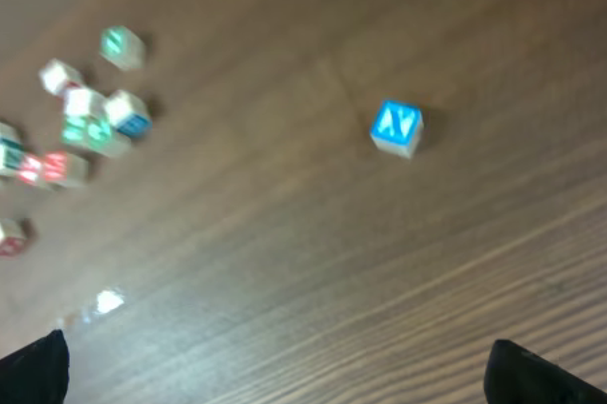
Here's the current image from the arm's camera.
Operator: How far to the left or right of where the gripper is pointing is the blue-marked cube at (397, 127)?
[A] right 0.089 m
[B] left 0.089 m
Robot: [A]
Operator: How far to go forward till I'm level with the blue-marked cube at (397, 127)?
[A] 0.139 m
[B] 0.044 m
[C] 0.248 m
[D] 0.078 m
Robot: [C]
